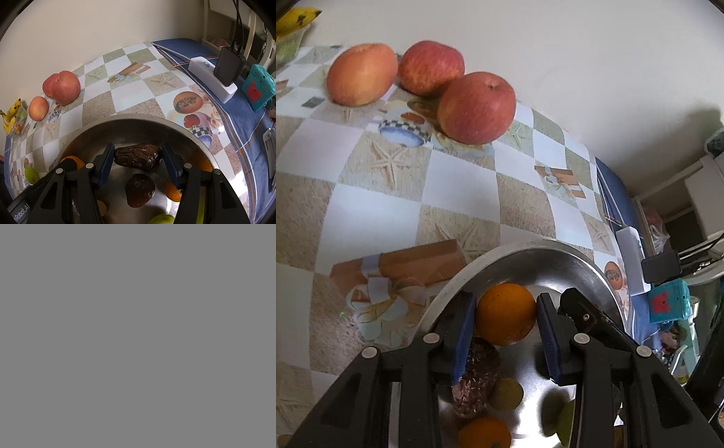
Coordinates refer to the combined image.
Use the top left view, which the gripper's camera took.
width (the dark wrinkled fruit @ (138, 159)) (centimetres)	3
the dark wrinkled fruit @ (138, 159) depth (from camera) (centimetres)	10
